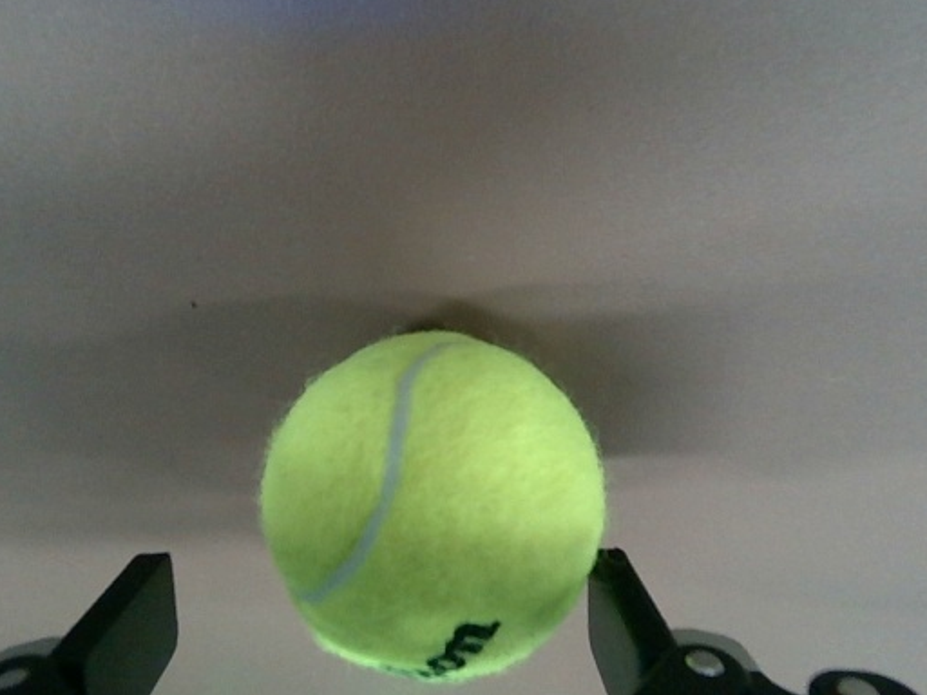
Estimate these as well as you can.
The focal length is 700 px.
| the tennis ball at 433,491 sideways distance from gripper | 1.1 cm right |
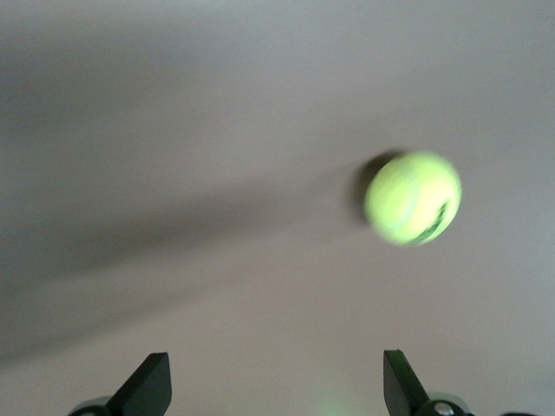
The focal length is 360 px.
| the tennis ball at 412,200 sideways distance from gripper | 9.1 cm right |
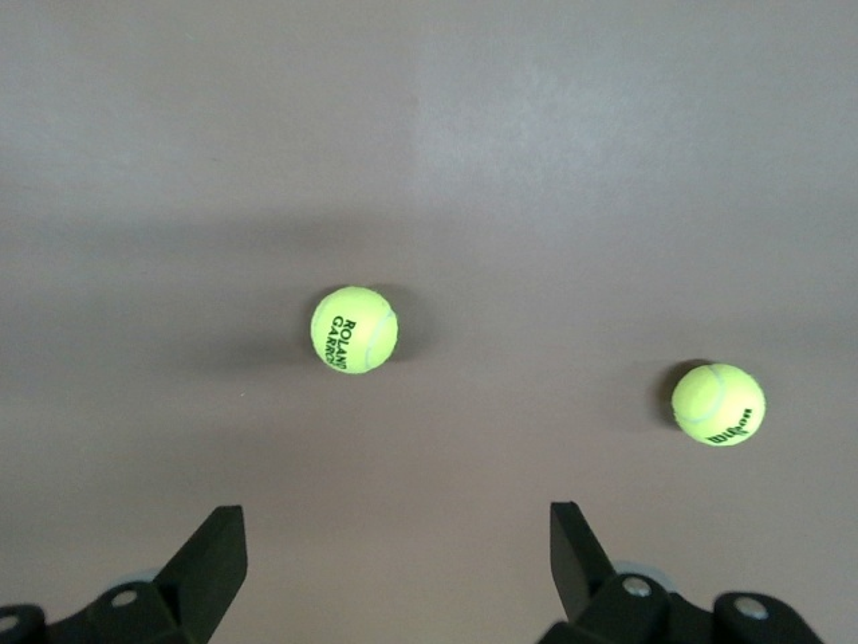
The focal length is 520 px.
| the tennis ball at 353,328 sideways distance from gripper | 4.5 cm left |
